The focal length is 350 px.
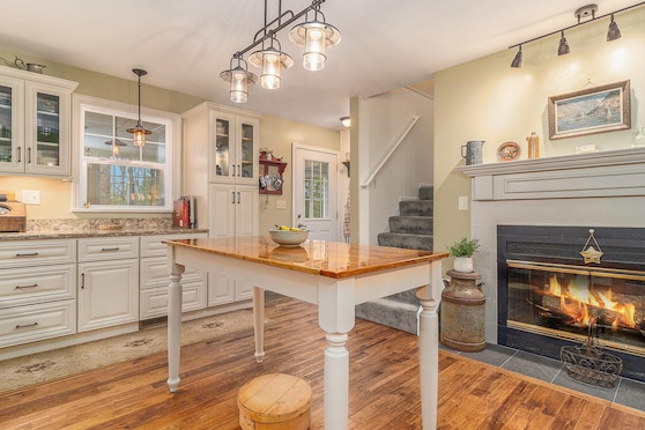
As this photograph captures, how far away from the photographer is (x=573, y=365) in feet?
8.01

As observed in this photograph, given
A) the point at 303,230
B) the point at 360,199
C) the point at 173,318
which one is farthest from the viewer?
the point at 360,199

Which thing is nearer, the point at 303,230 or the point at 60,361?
the point at 303,230

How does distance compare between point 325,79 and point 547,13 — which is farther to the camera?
point 325,79

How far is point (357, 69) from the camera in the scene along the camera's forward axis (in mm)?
3412

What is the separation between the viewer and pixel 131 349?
272 cm

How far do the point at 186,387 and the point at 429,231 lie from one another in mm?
3153

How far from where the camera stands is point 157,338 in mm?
2994

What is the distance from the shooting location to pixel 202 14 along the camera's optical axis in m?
2.42

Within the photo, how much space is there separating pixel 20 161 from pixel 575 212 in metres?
4.36

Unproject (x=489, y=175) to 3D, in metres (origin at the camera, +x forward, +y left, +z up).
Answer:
(3.01, -1.42, 0.34)

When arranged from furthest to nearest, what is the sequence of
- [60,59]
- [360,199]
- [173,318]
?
[360,199]
[60,59]
[173,318]

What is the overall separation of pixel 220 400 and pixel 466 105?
3.14 meters

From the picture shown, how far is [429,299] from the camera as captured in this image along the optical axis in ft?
5.18

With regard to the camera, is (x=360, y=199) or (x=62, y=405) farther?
(x=360, y=199)

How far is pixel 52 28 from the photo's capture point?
2.57 metres

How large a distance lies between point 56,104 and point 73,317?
6.02 ft

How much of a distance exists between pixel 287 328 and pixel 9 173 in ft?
8.75

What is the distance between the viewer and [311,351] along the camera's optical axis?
8.99 ft

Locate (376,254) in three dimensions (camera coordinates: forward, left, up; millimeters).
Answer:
(1595, -245, -185)

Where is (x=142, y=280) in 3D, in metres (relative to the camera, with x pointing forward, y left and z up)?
(3.20, 1.71, -0.62)

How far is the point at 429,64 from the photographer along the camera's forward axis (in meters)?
3.31

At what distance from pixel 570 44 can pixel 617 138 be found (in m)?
0.80
